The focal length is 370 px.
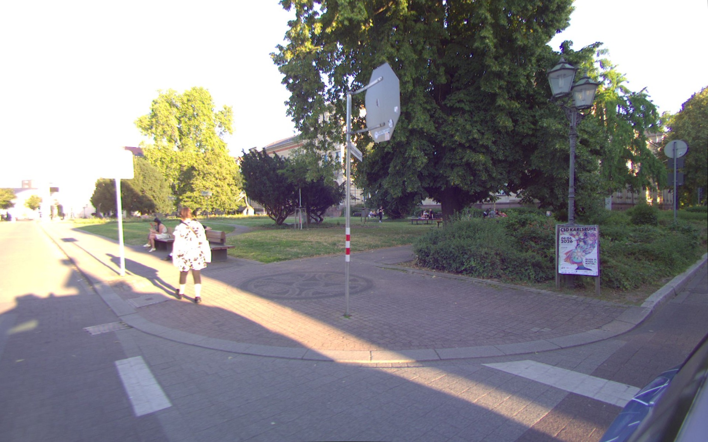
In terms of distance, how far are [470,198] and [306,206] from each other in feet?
39.7

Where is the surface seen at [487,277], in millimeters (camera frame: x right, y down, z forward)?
(2908, 1242, 7715)

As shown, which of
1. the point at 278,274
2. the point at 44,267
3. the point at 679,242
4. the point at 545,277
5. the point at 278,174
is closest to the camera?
the point at 545,277

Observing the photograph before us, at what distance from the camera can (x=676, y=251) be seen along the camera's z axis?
8656 mm

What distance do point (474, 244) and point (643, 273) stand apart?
3.27 m

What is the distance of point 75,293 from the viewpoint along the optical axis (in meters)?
7.60

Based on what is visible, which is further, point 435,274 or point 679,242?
point 679,242

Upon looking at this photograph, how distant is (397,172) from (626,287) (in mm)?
9637

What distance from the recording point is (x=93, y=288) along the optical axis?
8.23 meters

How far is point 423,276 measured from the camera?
8323mm

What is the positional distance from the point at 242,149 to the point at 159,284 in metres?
17.5

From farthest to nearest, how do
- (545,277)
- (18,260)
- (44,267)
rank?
1. (18,260)
2. (44,267)
3. (545,277)

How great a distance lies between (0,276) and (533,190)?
16.9 meters

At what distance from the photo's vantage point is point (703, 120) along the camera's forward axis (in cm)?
4025

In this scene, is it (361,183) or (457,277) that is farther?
(361,183)

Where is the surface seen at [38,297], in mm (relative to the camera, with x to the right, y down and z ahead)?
(-6058, 1516, 7145)

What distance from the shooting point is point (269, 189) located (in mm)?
22176

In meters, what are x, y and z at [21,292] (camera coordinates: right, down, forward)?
(-6.78, 1.51, 7.58)

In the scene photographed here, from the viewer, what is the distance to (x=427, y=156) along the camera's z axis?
17.0 meters

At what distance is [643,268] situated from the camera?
25.2 ft

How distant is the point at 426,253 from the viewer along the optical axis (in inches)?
367

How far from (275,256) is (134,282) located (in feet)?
12.2

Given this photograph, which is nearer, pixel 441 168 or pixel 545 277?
pixel 545 277
